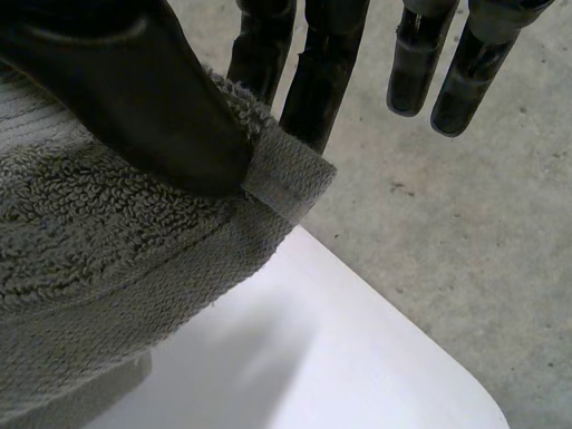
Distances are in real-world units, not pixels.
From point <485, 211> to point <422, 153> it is 9.2 centimeters.
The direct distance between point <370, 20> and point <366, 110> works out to 9.5 centimeters.
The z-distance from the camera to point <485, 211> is 47.8 centimeters.
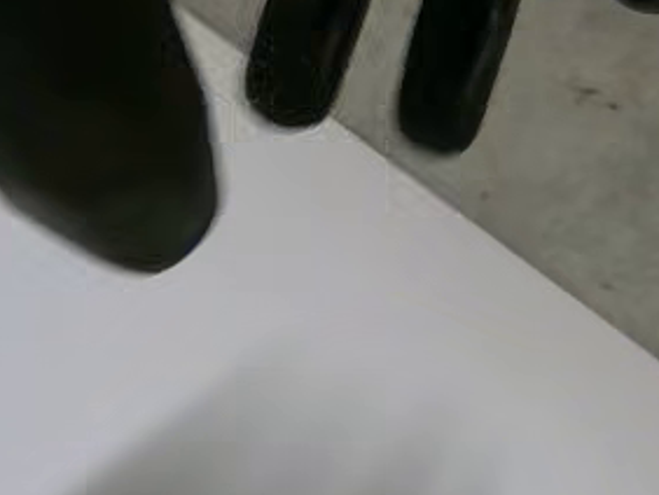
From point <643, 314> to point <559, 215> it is 8.1 centimeters.
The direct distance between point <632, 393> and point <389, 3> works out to 27.9 centimeters.
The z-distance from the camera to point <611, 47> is 53.8 centimeters.
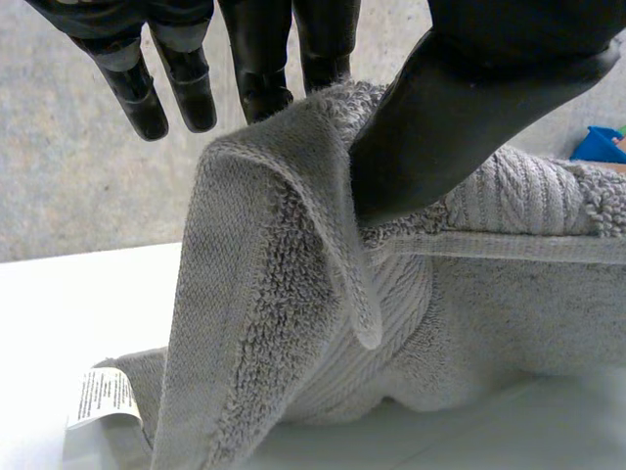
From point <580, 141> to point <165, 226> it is 117.9 centimeters.
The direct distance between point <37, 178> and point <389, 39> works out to 70.3 centimeters.
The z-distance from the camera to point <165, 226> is 65.7 centimeters.
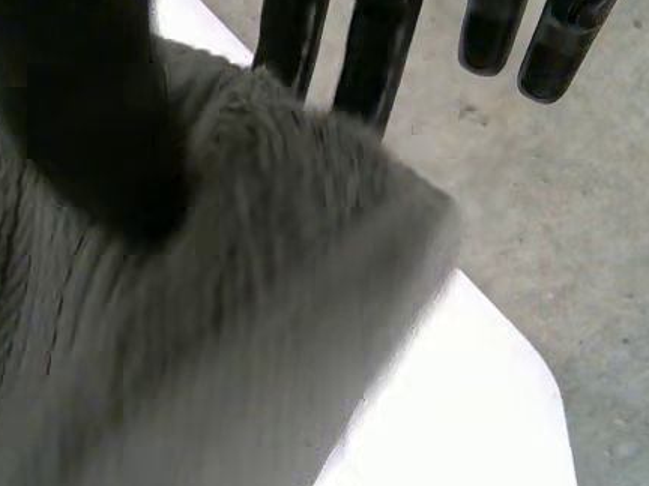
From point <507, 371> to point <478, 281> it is 11.5 centimeters.
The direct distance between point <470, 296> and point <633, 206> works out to 15.9 centimeters.
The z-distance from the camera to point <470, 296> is 53.4 centimeters.
